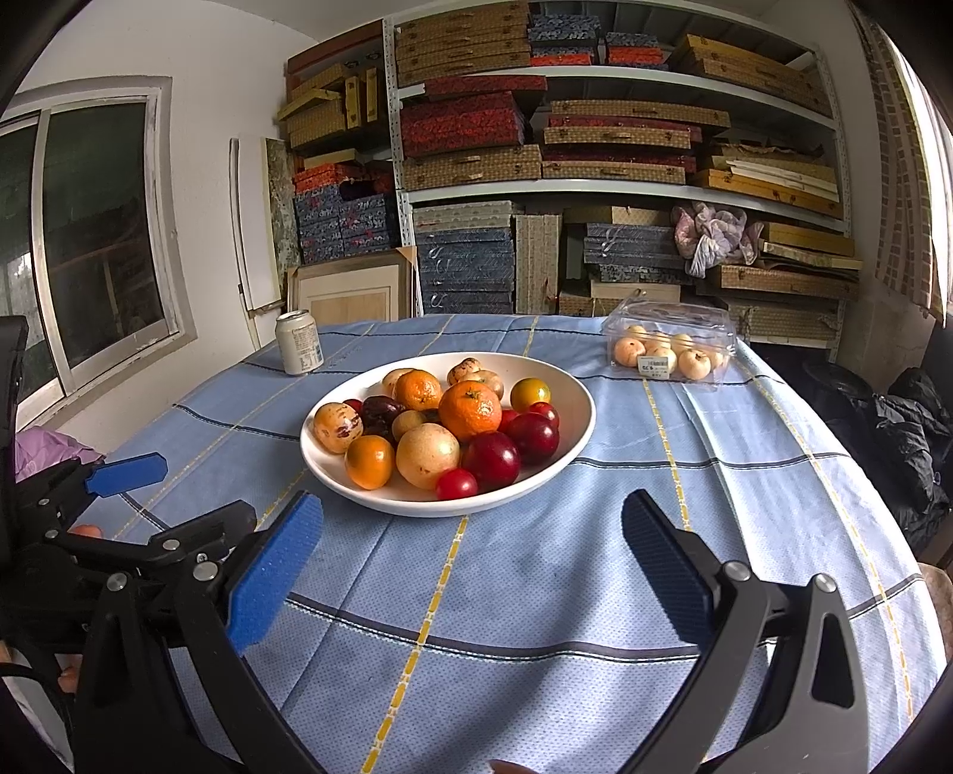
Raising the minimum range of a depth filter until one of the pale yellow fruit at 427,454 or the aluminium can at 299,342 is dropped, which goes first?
the pale yellow fruit

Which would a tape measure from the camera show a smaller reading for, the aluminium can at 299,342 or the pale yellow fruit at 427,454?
the pale yellow fruit

